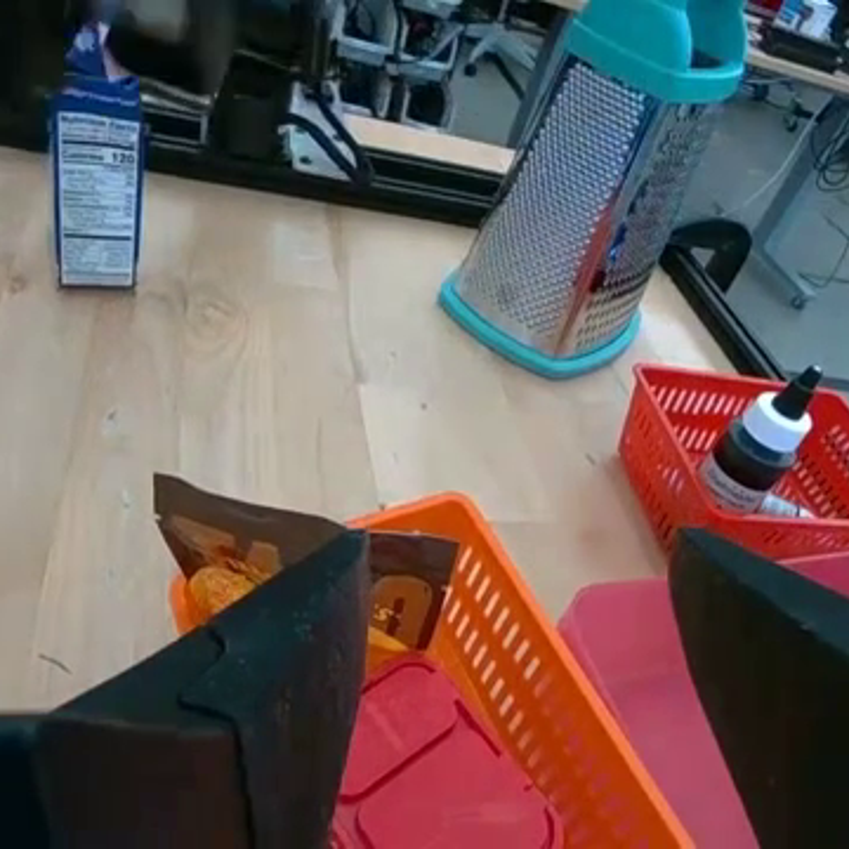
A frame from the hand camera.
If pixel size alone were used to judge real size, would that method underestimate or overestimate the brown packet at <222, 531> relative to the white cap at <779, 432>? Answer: overestimate
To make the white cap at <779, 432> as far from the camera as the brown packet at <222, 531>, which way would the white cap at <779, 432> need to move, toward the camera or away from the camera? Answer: toward the camera
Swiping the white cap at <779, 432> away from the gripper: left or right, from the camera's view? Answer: right
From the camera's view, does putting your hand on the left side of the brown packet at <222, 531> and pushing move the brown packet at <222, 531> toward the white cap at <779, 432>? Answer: yes
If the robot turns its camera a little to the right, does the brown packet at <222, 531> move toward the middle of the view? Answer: no
